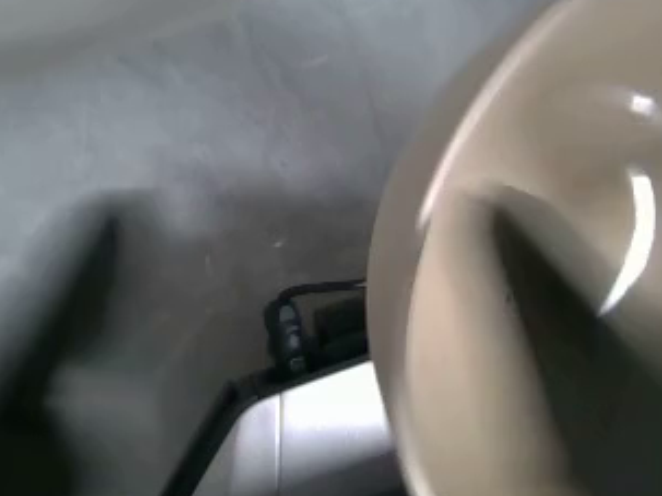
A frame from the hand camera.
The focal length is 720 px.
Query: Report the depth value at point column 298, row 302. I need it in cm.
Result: 52.8 cm
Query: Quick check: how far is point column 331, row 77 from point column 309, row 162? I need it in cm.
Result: 8.3 cm
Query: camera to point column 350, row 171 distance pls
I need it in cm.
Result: 69.0 cm
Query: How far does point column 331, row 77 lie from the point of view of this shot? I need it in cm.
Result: 67.7 cm
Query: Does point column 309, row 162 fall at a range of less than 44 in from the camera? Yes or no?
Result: Yes
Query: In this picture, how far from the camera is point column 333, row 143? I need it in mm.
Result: 684 mm
